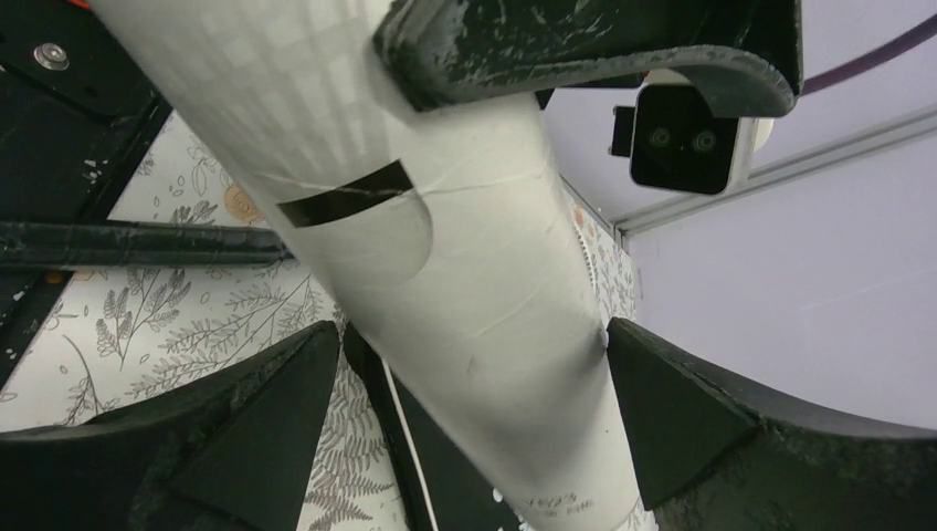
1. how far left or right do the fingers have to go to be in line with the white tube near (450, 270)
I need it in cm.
Left 0.4 centimetres.
